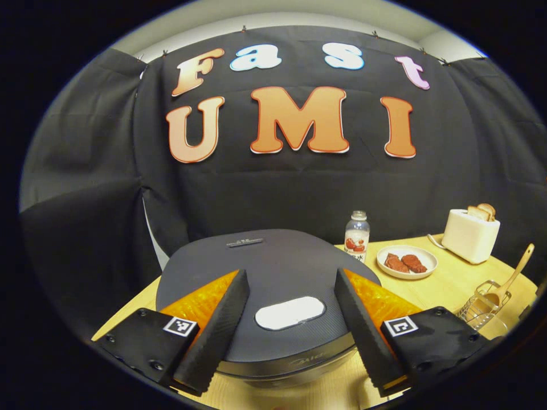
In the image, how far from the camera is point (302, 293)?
142mm

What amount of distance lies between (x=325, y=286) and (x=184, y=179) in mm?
770

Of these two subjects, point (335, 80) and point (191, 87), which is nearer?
point (335, 80)

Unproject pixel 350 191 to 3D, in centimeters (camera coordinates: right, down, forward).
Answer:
(28.6, -5.8, 63.2)

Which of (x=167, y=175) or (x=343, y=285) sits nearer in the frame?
(x=343, y=285)

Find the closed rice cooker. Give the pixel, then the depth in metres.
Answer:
(265,267), 0.189 metres

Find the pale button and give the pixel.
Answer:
[290, 312]

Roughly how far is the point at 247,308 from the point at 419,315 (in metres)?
0.13

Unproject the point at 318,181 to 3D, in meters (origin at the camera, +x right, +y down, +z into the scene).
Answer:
(0.162, -0.096, 0.643)

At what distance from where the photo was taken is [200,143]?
692 millimetres

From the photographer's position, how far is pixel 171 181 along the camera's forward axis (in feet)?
2.66

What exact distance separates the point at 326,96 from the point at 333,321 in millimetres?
755

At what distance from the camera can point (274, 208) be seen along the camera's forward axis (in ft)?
2.26

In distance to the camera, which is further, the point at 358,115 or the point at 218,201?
the point at 218,201

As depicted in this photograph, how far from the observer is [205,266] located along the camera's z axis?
195 millimetres

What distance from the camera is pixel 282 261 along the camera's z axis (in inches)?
7.95

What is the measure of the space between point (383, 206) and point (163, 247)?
3.727 feet

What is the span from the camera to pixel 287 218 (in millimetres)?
689

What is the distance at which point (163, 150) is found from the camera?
0.77m
